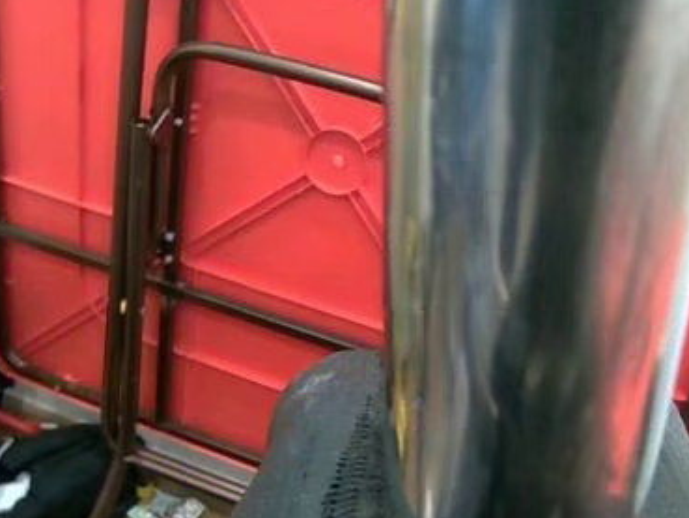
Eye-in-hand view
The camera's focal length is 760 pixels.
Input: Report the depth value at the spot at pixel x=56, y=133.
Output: 34.4 inches, roughly.
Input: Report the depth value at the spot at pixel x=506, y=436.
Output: 2.5 inches, roughly.
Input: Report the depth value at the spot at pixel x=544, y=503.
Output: 2.6 inches, roughly.
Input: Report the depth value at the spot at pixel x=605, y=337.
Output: 2.4 inches, roughly.
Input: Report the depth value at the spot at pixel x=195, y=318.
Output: 36.3 inches, roughly.
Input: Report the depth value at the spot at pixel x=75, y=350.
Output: 39.6 inches, roughly.
